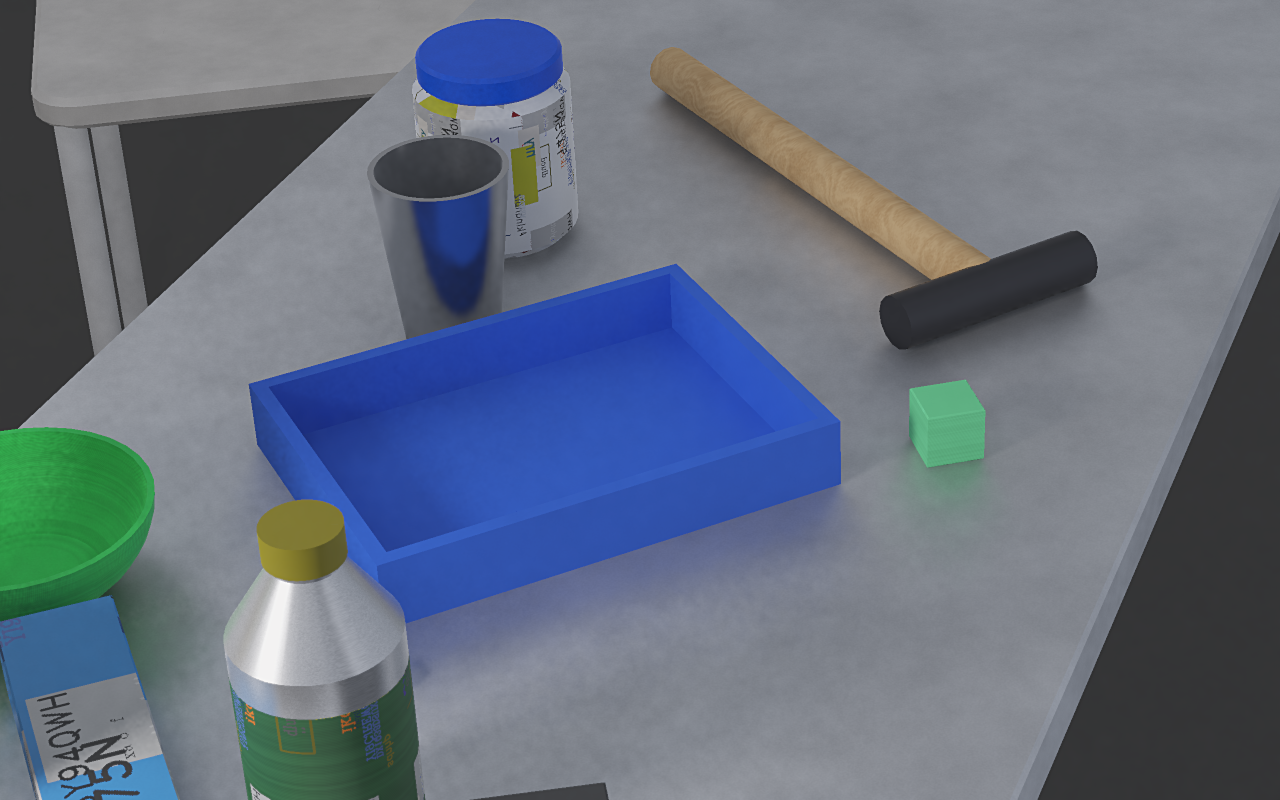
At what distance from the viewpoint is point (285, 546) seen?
917mm

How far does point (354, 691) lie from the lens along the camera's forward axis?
36.67 inches

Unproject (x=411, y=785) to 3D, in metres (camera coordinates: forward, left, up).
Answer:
(0.974, 0.082, -0.138)

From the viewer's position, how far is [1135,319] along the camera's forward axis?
1.299 metres

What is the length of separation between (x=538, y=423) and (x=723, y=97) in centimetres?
29.9

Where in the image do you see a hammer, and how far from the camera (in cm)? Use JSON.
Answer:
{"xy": [885, 217], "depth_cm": 134.9}

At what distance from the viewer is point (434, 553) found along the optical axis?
3.642 feet

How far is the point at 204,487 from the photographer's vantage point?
121.2 centimetres

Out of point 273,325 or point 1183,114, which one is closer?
point 273,325

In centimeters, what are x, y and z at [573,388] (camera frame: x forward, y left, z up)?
(126.3, 3.1, 0.5)

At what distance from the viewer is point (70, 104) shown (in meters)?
2.333

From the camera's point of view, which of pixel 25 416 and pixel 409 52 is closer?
pixel 409 52

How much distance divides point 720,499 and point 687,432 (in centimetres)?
6.9

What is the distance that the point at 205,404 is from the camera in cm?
127.0

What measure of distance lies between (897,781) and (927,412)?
21.7 cm

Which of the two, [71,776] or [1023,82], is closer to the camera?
[71,776]

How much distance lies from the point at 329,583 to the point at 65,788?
0.464 feet

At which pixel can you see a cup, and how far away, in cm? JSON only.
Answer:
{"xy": [443, 233], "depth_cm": 125.4}

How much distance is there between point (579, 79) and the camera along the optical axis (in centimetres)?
154.5
